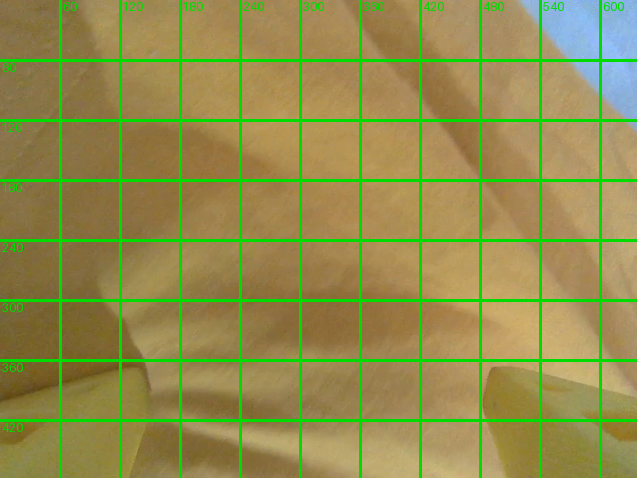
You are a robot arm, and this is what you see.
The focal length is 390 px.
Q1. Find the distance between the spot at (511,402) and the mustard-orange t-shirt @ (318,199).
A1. 6.7 centimeters

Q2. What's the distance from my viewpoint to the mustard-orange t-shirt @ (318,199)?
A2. 10.9 centimeters

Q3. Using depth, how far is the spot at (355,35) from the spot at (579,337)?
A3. 15.1 centimeters

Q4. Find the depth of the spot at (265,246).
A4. 10.5 centimeters

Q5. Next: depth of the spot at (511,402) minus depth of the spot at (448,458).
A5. -6.0 centimeters

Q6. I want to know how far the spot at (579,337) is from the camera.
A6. 16.3 centimeters

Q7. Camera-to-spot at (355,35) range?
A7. 10.5 centimeters

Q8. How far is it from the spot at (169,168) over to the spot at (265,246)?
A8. 3.1 centimeters

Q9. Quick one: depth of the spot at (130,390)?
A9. 8.5 centimeters

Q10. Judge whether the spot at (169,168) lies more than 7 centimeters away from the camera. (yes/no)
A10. yes

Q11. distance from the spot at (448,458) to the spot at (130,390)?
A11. 11.7 centimeters

